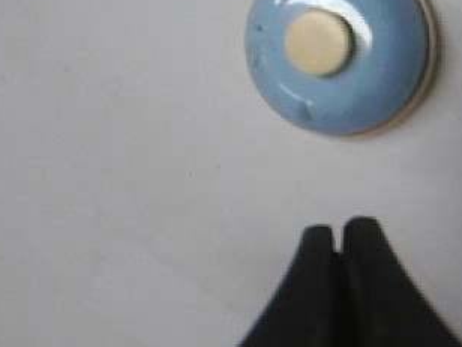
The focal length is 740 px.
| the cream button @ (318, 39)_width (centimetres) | 2.0 |
